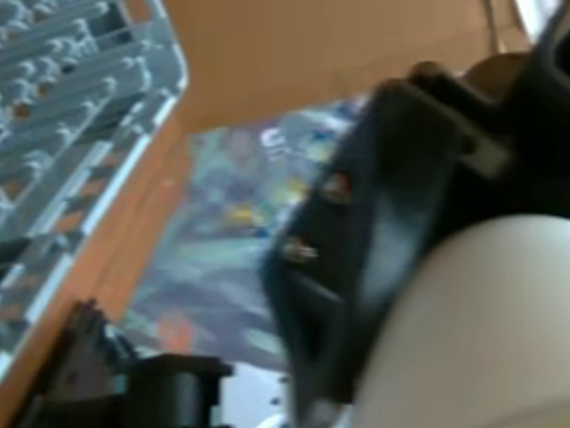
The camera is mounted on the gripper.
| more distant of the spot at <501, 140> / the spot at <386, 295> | the spot at <501, 140> |
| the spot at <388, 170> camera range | 14.1 centimetres |
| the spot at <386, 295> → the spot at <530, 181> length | 5.5 centimetres |
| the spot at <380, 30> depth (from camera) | 86.5 centimetres |
